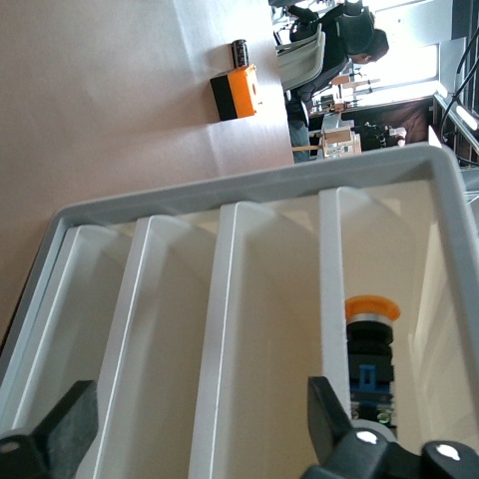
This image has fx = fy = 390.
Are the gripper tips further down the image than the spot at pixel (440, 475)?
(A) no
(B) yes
A
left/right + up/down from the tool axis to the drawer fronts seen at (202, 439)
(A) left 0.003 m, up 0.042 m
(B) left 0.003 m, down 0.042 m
B
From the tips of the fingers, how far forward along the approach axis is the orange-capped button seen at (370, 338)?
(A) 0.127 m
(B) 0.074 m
B
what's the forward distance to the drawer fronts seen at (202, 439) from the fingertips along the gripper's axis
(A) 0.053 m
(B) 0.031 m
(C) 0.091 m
B
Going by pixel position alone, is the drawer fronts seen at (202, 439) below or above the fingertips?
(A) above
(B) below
B
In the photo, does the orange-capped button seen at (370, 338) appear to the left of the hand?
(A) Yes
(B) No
B
